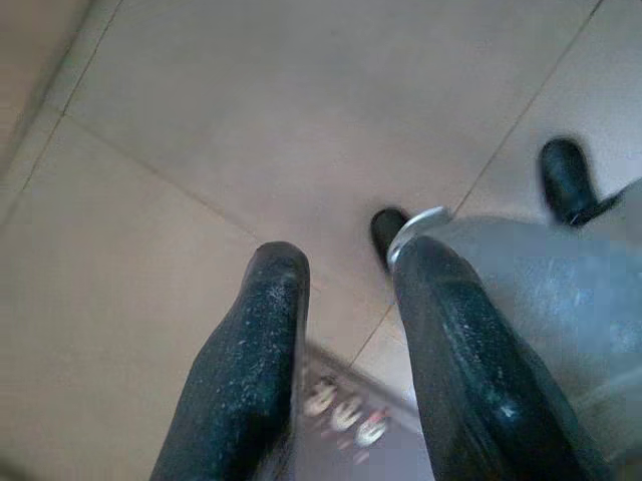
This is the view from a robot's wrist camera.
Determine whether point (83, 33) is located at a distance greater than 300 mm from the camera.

Yes

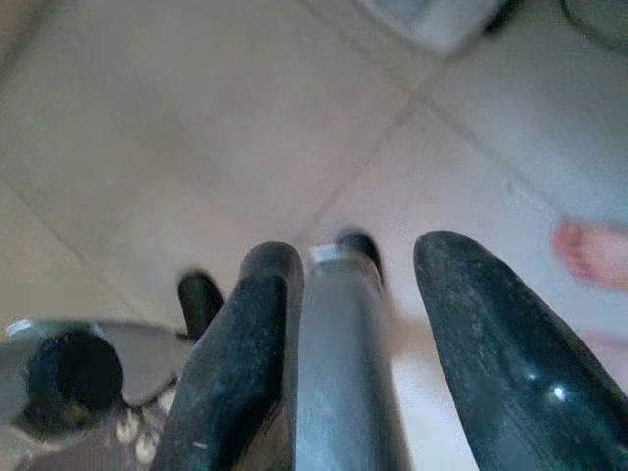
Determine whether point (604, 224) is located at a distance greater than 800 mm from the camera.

No

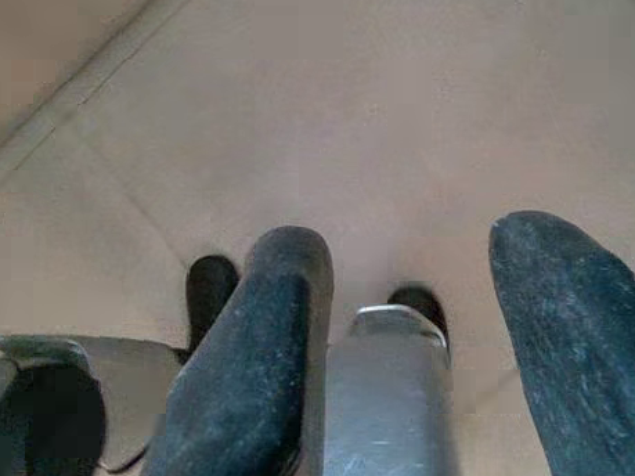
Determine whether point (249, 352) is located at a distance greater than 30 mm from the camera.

Yes

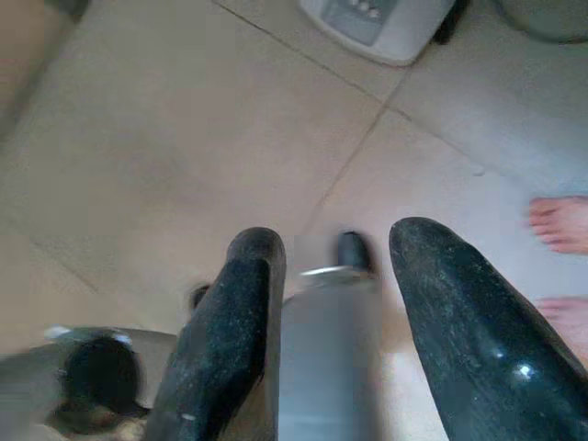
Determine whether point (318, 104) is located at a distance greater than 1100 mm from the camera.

No

